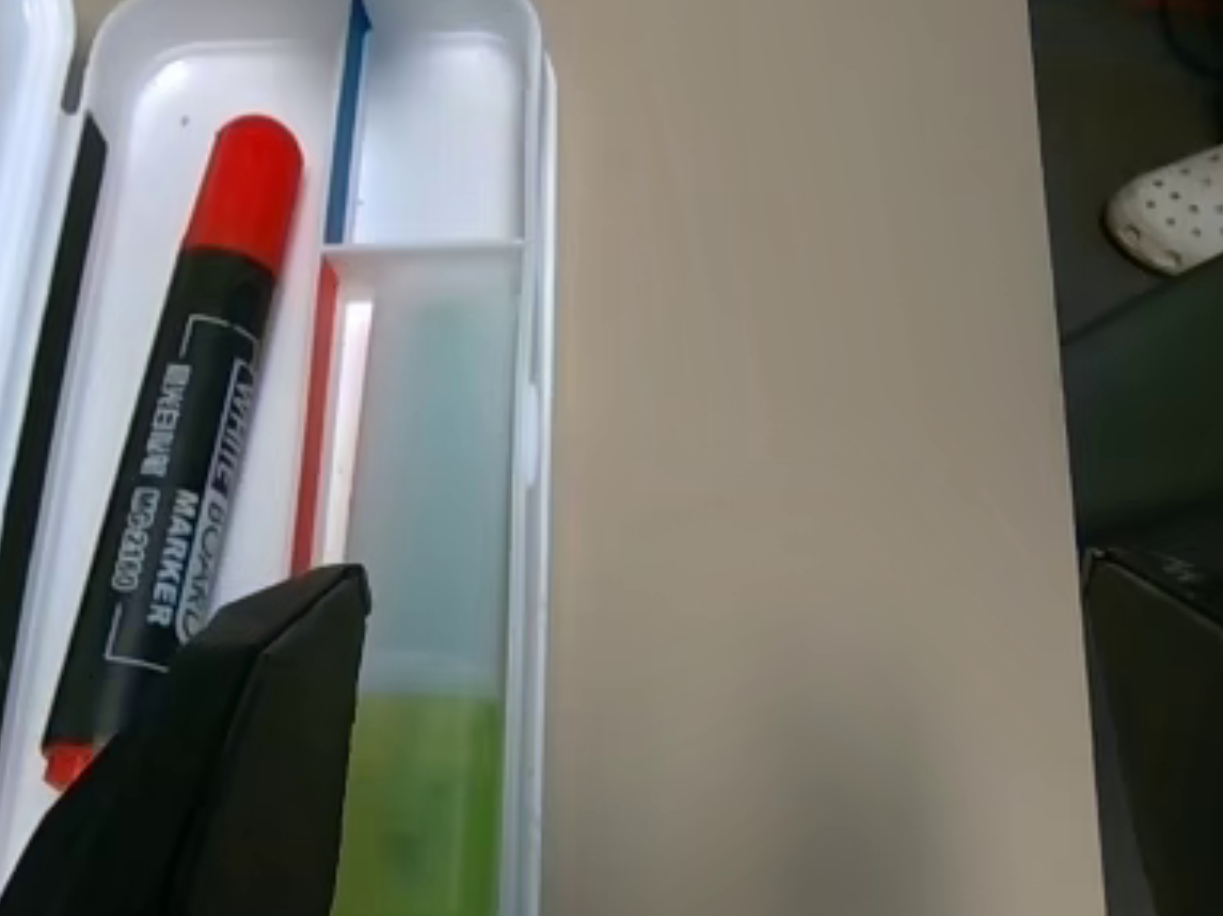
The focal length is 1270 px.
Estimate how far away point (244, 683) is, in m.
0.10
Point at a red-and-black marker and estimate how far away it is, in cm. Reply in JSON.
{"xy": [193, 414], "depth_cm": 20.8}
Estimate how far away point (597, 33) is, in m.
0.26
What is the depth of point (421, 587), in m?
0.20
